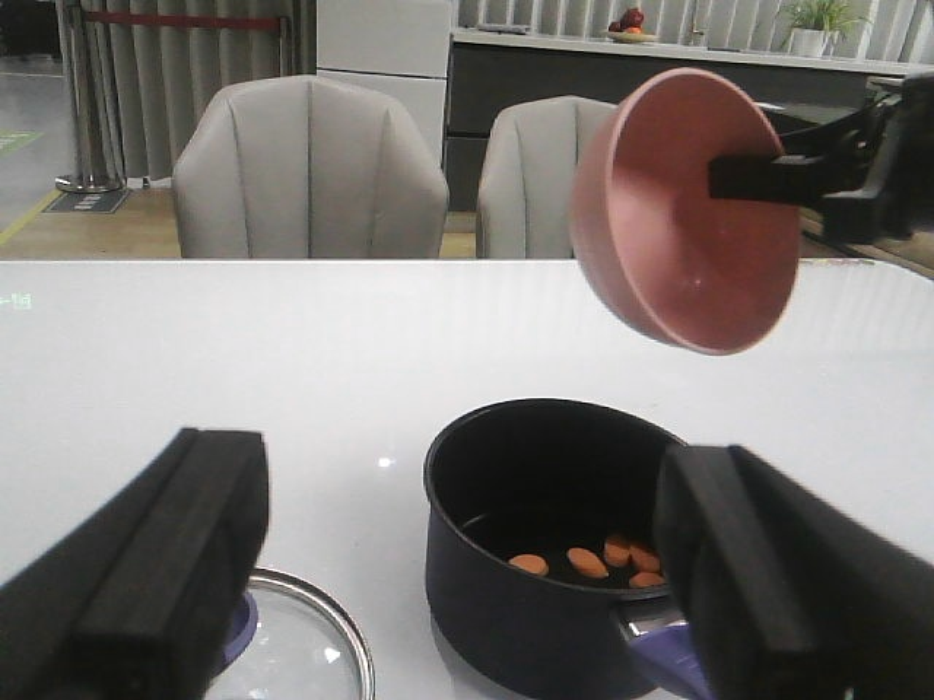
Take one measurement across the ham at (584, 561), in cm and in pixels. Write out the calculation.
Real span ≈ 2.7 cm
Edge pixels: (567, 553), (607, 573)
Span in pixels = √((607 − 567)² + (573 − 553)²) = 45 px
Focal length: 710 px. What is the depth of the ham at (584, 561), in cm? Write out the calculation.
Distance = focal length × real span ÷ span in pixels = 710 × 2.7 ÷ 45 = 42.6 cm
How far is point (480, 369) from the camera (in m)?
0.690
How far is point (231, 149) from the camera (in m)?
1.257
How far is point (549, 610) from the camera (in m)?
0.332
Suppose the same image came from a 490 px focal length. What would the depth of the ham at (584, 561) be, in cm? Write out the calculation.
Distance = focal length × real span ÷ span in pixels = 490 × 2.7 ÷ 45 = 29.4 cm
